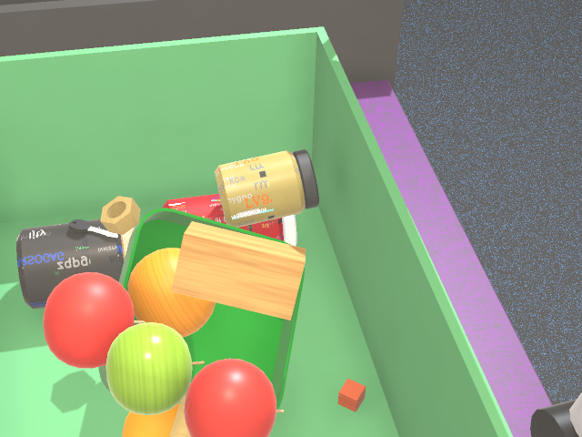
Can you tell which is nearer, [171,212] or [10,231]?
[171,212]

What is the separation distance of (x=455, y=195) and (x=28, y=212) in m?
1.276

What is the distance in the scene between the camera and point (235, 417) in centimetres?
67.8

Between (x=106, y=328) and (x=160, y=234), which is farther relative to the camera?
(x=160, y=234)

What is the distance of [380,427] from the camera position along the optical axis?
85.4cm

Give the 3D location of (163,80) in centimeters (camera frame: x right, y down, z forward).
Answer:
(-13.9, -15.0, 97.6)

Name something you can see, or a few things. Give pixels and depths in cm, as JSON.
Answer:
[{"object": "block", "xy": [351, 395], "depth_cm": 85.7}, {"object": "key", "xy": [87, 227], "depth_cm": 92.2}]

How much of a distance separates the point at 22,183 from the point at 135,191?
0.130 m

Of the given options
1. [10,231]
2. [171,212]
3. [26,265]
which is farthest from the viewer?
[10,231]

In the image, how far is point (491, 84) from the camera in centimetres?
247.9

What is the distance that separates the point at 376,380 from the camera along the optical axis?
0.895 m

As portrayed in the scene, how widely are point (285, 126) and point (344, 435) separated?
0.379 meters

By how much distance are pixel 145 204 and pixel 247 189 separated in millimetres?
226

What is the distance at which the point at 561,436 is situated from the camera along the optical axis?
0.661 metres

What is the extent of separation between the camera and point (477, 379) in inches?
24.67

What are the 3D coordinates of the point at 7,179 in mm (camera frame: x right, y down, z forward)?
(-323, -44, 1020)

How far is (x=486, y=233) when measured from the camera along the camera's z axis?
6.644 feet

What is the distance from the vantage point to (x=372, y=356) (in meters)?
0.912
